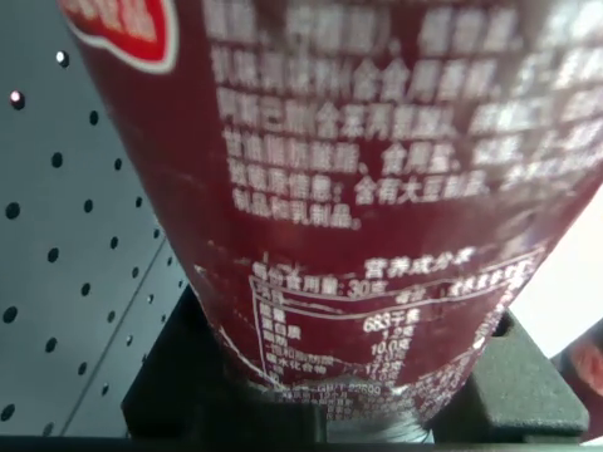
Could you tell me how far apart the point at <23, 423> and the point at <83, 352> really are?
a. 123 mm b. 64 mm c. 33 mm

c

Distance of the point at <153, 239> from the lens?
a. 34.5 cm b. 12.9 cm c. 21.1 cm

c

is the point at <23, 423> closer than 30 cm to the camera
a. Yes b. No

a

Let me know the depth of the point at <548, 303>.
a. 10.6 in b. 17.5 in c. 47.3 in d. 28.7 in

a

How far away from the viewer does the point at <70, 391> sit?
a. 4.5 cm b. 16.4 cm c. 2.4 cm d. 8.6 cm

b

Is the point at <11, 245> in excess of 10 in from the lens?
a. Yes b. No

b

